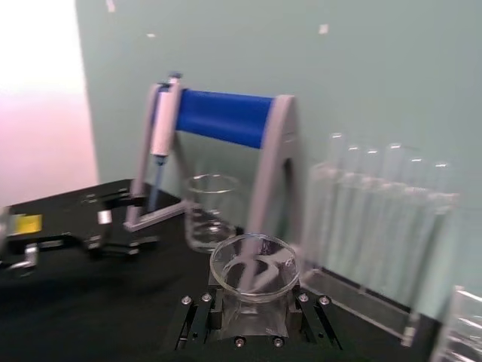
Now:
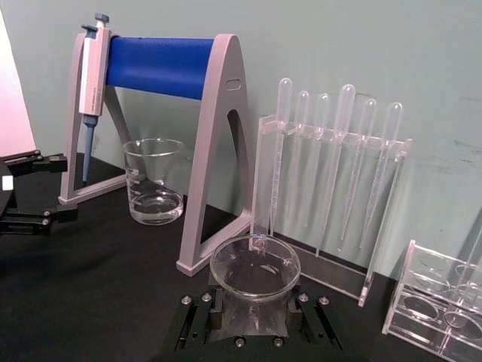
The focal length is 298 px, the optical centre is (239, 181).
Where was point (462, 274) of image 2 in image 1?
out of view
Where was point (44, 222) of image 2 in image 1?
[132, 252]
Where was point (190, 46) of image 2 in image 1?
[252, 103]
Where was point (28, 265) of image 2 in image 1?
[106, 283]
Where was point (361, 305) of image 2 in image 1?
[404, 344]
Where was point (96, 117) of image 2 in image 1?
[165, 156]
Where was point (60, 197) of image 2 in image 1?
[128, 223]
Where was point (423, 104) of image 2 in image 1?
[467, 160]
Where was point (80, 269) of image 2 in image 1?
[149, 290]
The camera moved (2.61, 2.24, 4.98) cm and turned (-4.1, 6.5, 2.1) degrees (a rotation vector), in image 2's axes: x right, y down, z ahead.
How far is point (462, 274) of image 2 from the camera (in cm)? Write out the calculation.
Same point in image 1: out of view, so can't triangulate
Depth ≈ 31.6 cm
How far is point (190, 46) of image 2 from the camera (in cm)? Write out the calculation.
Same point in image 1: (252, 103)
Lens distortion: small
Corrected for the turn = (252, 103) rotated by (4.1, -6.5, -2.1) degrees = (215, 80)
Parallax in y = 80 - 46 = 34 px
Pixels from centre = 80 - 181 = -101 px
Depth = (focal length * move down - pixels from centre * move ahead) / parallax = (298 * 2.24 - (-101) * 4.98) / 34 = (667.52 - (-502.98)) / 34 = 1170.5 / 34 = 34.4 cm
